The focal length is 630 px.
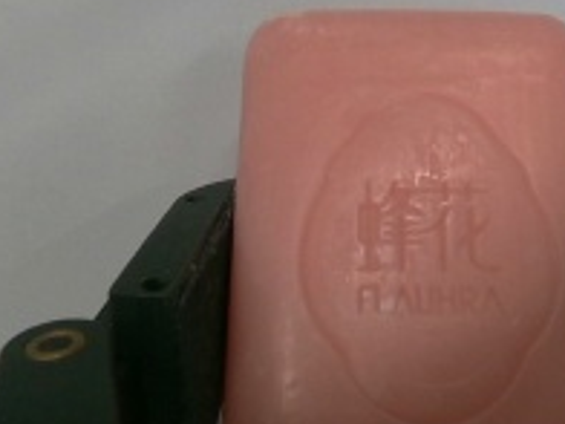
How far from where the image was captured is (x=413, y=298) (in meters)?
0.07

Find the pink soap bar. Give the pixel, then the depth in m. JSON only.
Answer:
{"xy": [430, 289], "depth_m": 0.070}

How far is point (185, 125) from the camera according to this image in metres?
0.12

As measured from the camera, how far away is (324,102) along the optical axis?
0.252ft

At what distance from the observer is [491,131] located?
7.4 centimetres

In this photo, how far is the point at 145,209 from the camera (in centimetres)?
11.6

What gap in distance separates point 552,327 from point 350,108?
3.5 cm

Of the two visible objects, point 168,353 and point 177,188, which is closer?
point 168,353

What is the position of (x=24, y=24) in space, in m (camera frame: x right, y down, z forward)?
(-0.051, -0.038, 0.129)

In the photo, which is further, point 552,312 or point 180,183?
point 180,183

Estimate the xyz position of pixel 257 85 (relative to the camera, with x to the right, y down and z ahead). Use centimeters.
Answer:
(-0.3, -1.6, 7.9)

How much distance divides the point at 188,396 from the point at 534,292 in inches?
1.60

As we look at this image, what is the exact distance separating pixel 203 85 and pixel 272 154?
0.05 m

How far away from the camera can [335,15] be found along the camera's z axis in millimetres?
81

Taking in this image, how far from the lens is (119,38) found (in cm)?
12.7

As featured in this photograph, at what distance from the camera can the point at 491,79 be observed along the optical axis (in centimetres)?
7.5

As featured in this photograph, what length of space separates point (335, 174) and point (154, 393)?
3.2cm
